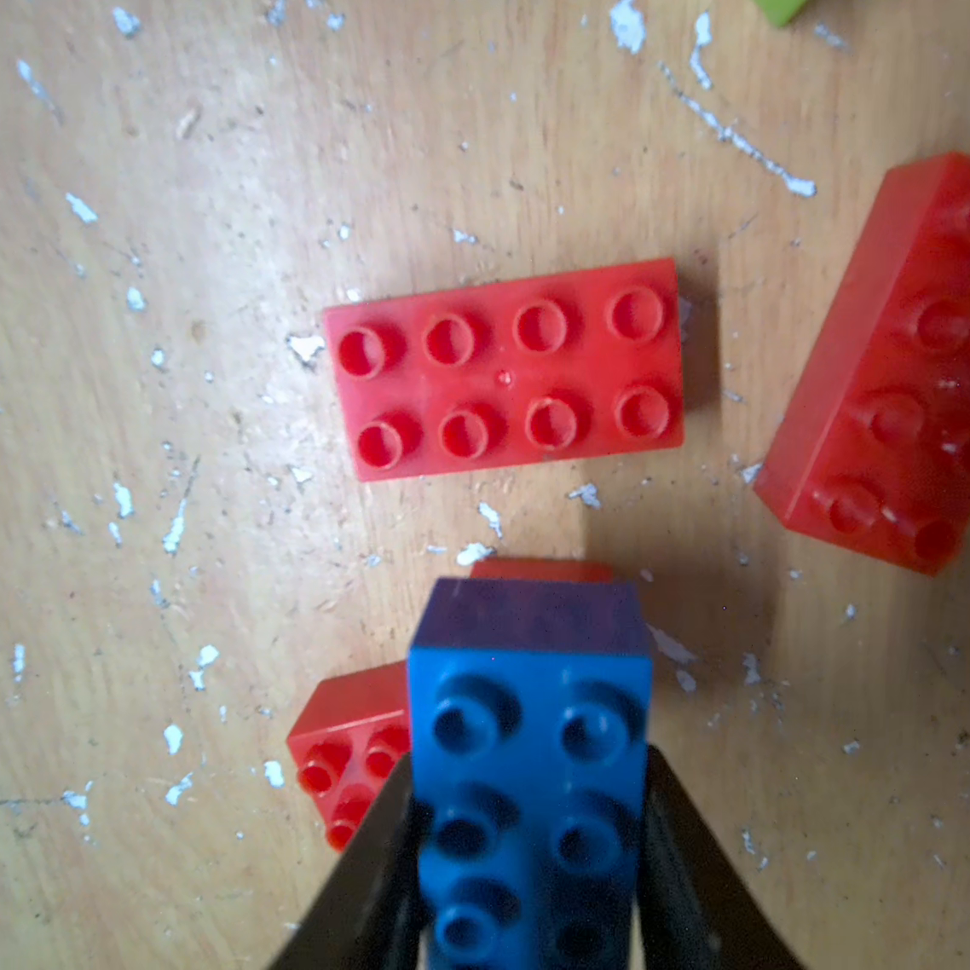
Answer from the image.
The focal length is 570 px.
how far the glossy blue oblong plastic brick @ (529, 662) from gripper fingers
I need it in mm. Answer: 33 mm
